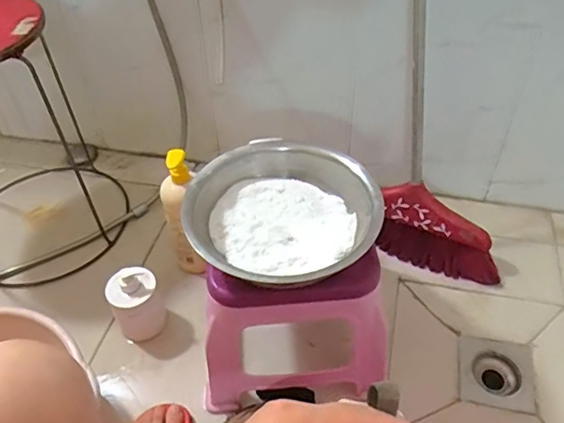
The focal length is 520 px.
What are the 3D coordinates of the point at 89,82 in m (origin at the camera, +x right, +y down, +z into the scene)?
(-0.439, -0.295, 1.179)

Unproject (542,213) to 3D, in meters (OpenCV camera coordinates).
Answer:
(0.544, 0.004, 1.077)

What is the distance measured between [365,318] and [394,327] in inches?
9.36

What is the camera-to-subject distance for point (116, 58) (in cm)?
117.4

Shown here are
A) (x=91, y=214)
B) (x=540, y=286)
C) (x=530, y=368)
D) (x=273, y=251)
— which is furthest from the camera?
(x=91, y=214)

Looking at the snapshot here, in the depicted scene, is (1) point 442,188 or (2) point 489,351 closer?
(2) point 489,351

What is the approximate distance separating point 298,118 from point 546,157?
0.49m

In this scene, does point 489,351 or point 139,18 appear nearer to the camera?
point 489,351

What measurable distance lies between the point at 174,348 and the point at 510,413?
56.6 centimetres

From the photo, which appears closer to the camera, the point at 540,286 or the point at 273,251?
the point at 273,251

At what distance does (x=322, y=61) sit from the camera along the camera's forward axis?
995 millimetres

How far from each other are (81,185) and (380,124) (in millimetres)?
678

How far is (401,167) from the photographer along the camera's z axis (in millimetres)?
1074

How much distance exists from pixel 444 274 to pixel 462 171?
23.5cm

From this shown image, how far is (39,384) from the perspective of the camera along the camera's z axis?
1.145 ft

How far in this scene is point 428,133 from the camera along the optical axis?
1.04 meters

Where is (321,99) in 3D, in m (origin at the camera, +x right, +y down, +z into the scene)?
(0.080, -0.226, 1.046)

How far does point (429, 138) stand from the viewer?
1044 millimetres

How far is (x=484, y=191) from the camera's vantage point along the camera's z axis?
3.609 feet

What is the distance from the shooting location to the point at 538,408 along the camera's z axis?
31.71 inches

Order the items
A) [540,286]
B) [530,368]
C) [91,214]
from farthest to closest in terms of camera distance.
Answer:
1. [91,214]
2. [540,286]
3. [530,368]

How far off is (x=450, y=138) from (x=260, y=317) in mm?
583

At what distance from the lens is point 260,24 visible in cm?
95.6
